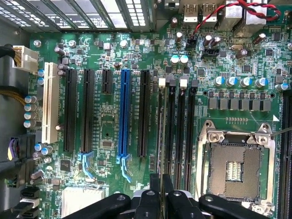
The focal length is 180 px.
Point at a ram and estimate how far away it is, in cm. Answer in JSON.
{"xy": [159, 137], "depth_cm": 19.1}
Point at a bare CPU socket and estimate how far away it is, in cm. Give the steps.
Location: (237, 164)
Endpoints: (209, 170), (259, 173)
Span in pixels = √((259 − 209)² + (173 − 170)²) = 50 px
True span ≈ 5.0 cm
Distance = focal length × true span ÷ span in pixels = 180 × 5.0 ÷ 50 = 18.0 cm
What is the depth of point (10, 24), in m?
0.185
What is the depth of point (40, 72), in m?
0.195
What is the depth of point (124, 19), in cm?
16.7
